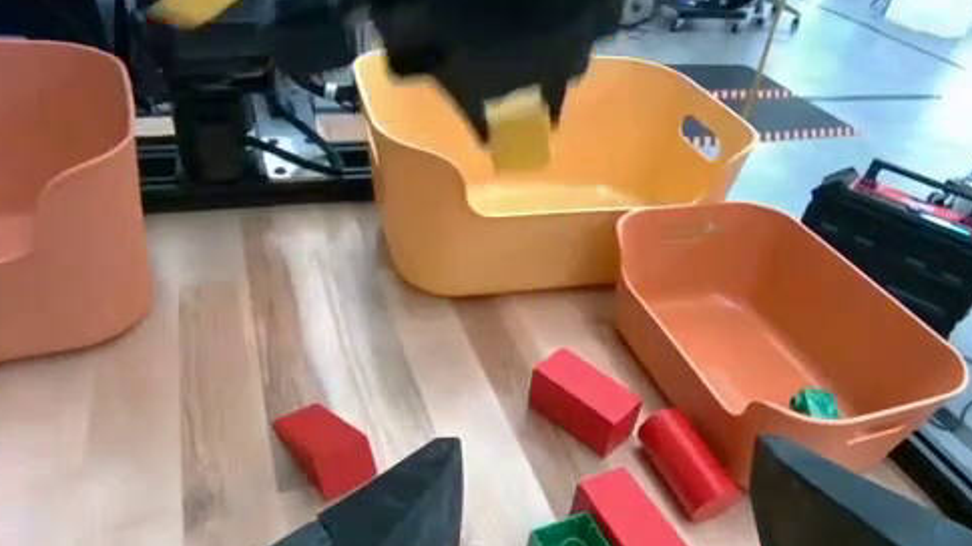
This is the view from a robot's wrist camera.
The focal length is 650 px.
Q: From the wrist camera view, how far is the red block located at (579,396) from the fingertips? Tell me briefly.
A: 263 mm, roughly.
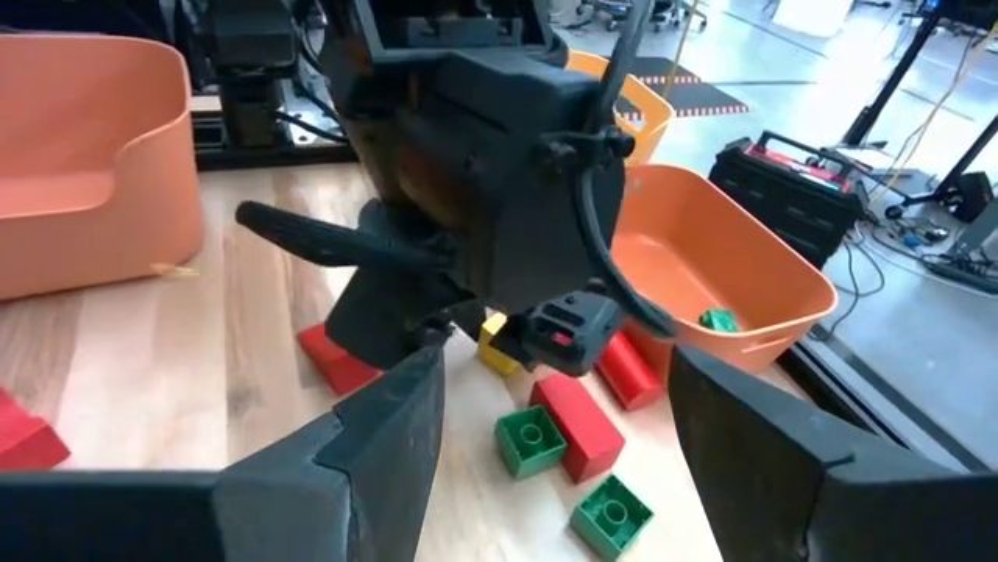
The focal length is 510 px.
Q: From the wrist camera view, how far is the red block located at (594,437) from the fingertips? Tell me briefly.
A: 208 mm, roughly.
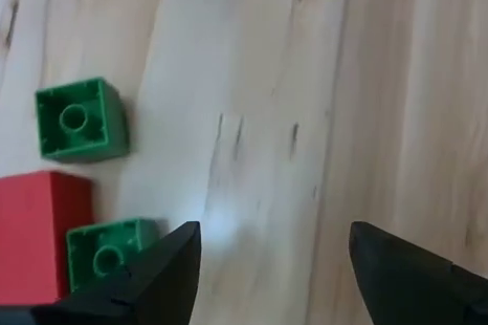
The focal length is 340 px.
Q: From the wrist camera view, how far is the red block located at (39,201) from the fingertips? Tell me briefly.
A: 100 mm, roughly.
